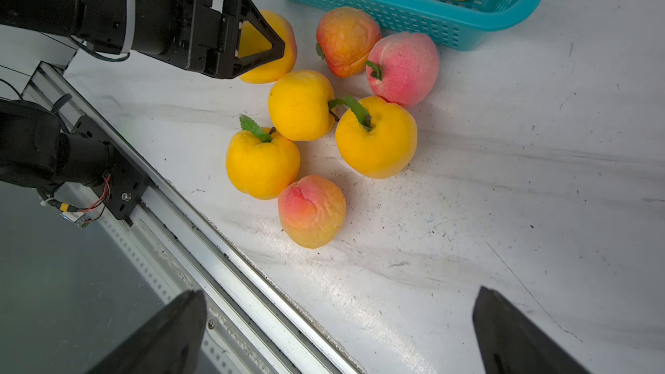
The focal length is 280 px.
required lateral move for the pink peach at (311, 201): Left
the pink-orange peach at (347, 34) alignment move from the gripper axis: 6 mm right and 52 mm up
the pink-orange peach at (347, 34) observed depth: 301 mm
the pink peach at (311, 201) approach depth from fingertips: 154 mm
